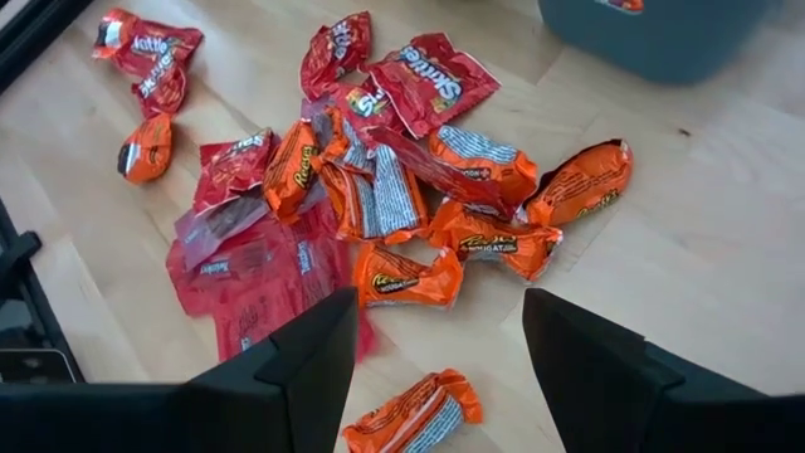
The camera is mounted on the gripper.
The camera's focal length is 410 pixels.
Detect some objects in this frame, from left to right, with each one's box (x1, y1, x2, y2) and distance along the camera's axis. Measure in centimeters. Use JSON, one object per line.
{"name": "black smartphone", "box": [0, 349, 75, 384], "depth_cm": 28.1}
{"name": "red candy wrapper", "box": [92, 8, 204, 78], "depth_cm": 41.7}
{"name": "orange candy wrapper", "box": [117, 113, 172, 184], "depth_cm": 34.4}
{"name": "red candy wrapper", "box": [131, 48, 187, 118], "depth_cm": 38.0}
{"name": "red candy wrapper", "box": [192, 128, 277, 214], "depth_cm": 30.5}
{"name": "orange candy wrapper", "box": [263, 121, 318, 223], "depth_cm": 28.3}
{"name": "red candy wrapper", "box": [299, 11, 371, 99], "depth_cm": 32.1}
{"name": "orange candy wrapper", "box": [314, 160, 380, 242], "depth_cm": 25.7}
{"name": "orange candy wrapper", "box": [319, 107, 375, 179], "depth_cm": 26.6}
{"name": "red candy wrapper", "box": [332, 78, 406, 142], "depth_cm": 28.2}
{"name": "orange candy wrapper", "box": [342, 369, 483, 453], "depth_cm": 20.0}
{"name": "orange candy wrapper", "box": [353, 243, 463, 308], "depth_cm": 23.6}
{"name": "red candy wrapper", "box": [366, 127, 517, 219], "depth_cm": 20.1}
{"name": "red candy wrapper", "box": [369, 33, 501, 138], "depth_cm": 27.8}
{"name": "orange candy wrapper", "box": [372, 145, 428, 245], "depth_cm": 24.7}
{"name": "orange candy wrapper", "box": [429, 126, 538, 206], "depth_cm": 24.5}
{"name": "orange candy wrapper", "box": [430, 200, 562, 282], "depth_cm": 21.1}
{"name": "orange candy wrapper", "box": [518, 140, 634, 226], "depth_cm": 22.0}
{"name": "blue-gray plastic bin", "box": [538, 0, 779, 84], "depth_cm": 20.4}

